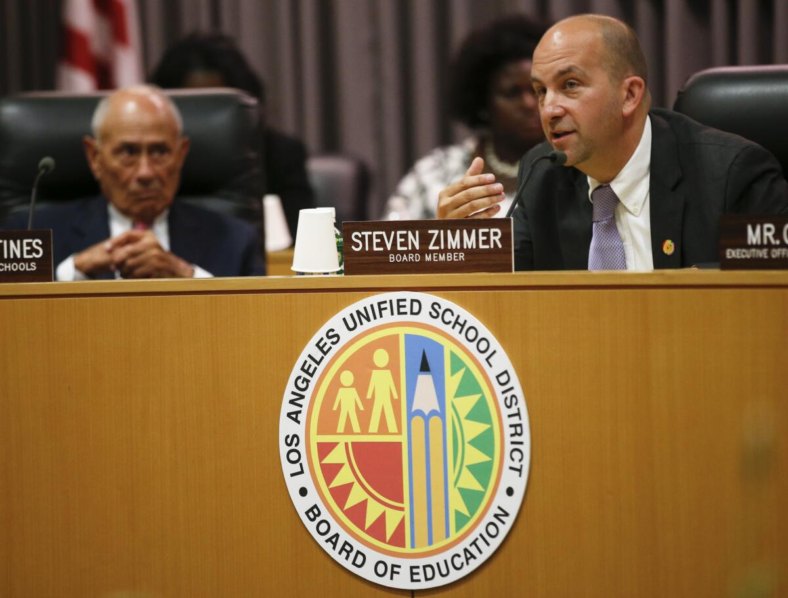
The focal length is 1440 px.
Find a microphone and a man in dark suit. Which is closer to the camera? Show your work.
Microphone: pixel (42, 172), depth ≈ 234.0 cm
Man in dark suit: pixel (143, 204), depth ≈ 291.9 cm
Depths: 234.0 < 291.9
Answer: microphone
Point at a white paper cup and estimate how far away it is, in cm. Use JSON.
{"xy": [315, 243], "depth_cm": 201.2}
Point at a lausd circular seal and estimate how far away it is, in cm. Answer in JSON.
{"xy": [404, 441], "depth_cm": 184.3}
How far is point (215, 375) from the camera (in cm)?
189.5
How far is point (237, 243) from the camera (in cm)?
289.4
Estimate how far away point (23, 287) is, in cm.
193.9
